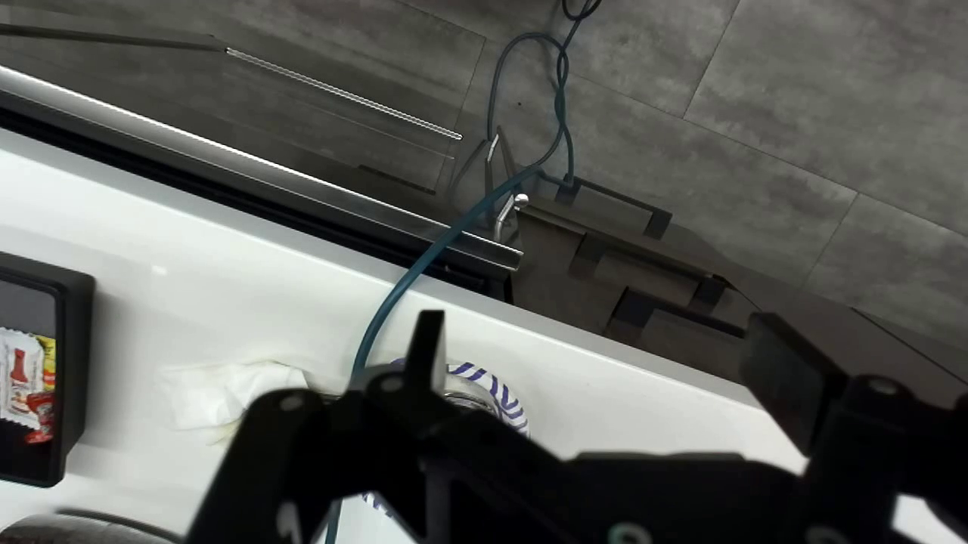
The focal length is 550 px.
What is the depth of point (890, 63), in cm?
117.9
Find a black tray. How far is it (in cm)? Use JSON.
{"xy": [76, 377], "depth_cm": 41.2}
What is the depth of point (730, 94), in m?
1.205
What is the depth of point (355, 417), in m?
0.112
